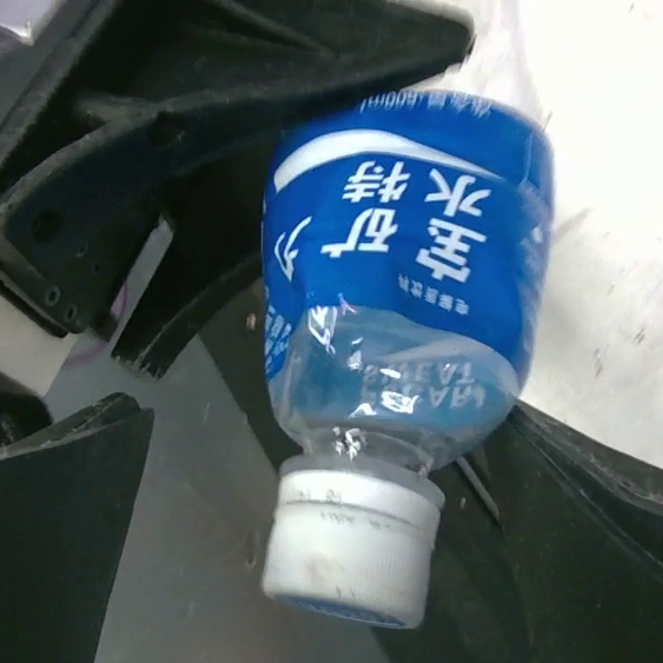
Operator: With the gripper opened to 1 inch, will the bottle at [409, 189] fit between the fingers?
Robot: No.
Operator: What's the depth to the bottle at [409, 189] (inches)?
Robot: Approximately 4.8 inches.
Operator: What's your best estimate of how long the bottle at [409, 189] is (inches)?
Robot: Approximately 4.4 inches.
